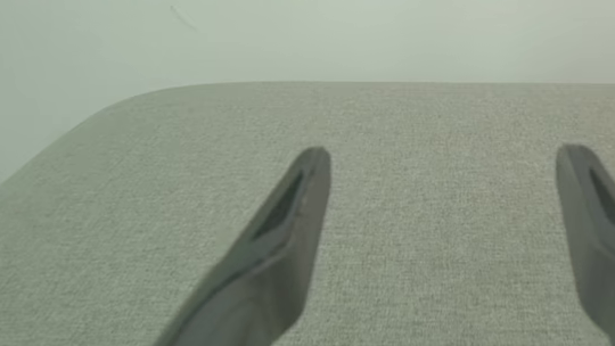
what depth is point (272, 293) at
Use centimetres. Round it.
9 cm
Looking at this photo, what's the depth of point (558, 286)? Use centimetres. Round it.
25 cm
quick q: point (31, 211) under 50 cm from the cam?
Yes
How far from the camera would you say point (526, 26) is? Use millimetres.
595 mm
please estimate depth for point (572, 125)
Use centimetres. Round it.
37 cm
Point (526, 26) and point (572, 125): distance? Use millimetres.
265 mm
